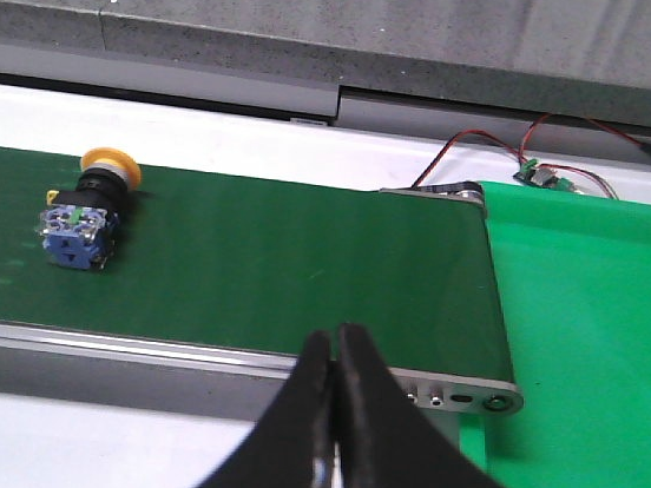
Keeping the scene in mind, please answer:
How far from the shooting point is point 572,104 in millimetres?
520

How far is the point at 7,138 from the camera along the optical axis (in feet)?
1.72

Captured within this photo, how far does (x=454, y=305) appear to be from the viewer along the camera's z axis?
34.2 cm

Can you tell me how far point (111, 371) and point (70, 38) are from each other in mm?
334

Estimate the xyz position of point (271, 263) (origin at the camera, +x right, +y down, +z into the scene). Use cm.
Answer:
(-3.3, 1.2, 35.7)

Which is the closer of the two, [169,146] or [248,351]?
[248,351]

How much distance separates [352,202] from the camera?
400mm

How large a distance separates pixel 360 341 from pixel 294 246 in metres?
0.26

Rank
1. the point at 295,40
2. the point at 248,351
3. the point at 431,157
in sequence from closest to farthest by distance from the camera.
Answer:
the point at 248,351 < the point at 295,40 < the point at 431,157

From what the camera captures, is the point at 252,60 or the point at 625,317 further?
the point at 252,60

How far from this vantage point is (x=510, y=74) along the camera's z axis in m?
0.51

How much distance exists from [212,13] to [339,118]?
15.3 centimetres

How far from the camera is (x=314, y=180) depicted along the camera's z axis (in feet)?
1.69

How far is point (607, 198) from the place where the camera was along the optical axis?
0.52 metres

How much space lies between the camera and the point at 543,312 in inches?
16.76

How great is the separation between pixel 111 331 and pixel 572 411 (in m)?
0.28

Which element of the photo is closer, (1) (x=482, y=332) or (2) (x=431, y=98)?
(1) (x=482, y=332)

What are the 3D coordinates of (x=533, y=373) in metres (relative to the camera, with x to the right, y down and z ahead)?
(0.138, 0.086, 0.387)

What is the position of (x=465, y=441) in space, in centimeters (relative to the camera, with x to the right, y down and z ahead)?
(7.7, 10.8, 32.2)

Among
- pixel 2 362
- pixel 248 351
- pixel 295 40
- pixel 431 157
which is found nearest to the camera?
pixel 248 351

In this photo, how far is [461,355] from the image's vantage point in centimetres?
31.7

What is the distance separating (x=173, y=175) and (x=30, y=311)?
0.13 m

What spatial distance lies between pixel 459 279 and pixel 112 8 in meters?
0.39
